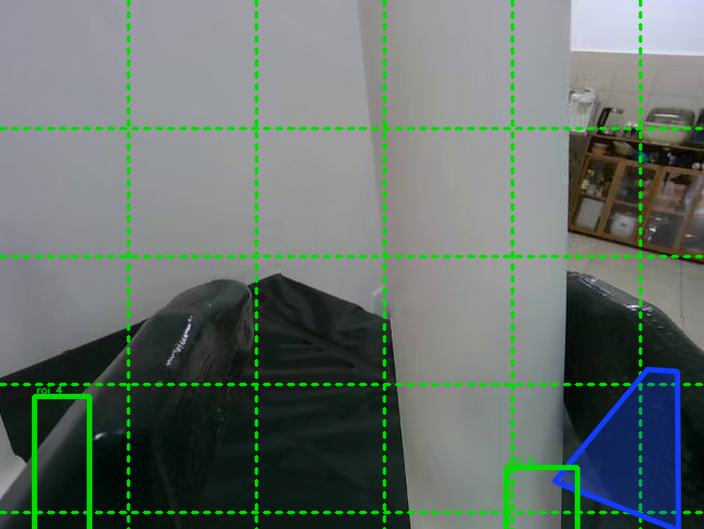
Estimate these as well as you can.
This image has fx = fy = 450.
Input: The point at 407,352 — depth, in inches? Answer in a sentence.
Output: Seen from the camera, the point at 407,352 lies at a depth of 3.2 inches.
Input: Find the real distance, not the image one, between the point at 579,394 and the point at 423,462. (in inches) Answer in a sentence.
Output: A string stretched from the point at 579,394 to the point at 423,462 would measure 1.2 inches.
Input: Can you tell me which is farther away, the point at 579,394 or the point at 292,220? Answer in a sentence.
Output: Between the point at 579,394 and the point at 292,220, the more distant from the lens is the point at 292,220.
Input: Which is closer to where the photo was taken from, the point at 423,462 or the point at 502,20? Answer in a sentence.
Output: Between the point at 423,462 and the point at 502,20, the lens is nearest to the point at 502,20.
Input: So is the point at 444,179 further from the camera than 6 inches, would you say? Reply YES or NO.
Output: NO
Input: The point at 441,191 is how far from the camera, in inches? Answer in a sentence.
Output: Seen from the camera, the point at 441,191 lies at a depth of 2.7 inches.
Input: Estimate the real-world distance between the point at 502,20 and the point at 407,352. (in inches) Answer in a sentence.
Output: The 3D distance between the point at 502,20 and the point at 407,352 comes to 2.2 inches.
